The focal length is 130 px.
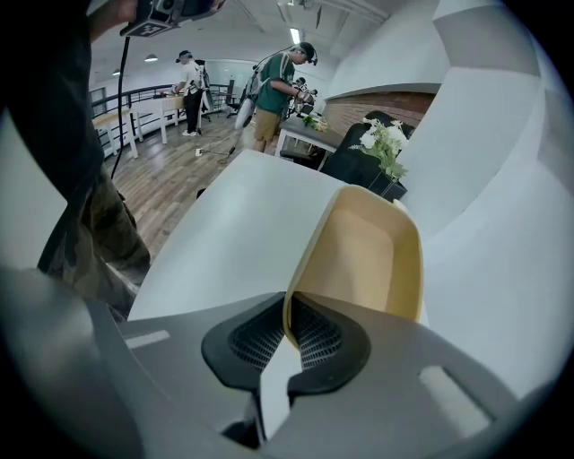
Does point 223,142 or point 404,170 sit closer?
point 404,170

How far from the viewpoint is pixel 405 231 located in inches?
5.64

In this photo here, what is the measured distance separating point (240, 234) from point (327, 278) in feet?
0.506

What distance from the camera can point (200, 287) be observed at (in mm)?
153

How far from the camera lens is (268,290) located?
0.180m

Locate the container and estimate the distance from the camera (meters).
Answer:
(363, 255), 0.152 meters

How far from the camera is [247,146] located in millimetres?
2133

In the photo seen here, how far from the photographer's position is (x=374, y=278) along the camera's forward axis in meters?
0.146

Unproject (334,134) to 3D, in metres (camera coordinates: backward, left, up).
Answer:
(-1.478, -0.561, 1.173)

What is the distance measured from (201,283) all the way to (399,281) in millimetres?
258

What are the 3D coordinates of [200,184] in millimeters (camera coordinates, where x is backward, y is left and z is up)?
(-1284, 960, 463)

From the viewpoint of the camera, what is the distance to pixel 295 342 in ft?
0.308

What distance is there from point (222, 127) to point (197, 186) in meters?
2.290

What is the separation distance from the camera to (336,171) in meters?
0.893

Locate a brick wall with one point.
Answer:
[377,104]

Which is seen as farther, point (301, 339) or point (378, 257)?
point (378, 257)

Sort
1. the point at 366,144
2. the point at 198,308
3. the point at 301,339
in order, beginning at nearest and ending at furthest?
the point at 301,339, the point at 198,308, the point at 366,144

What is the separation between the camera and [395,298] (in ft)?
0.438

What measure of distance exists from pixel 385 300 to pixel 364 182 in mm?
767
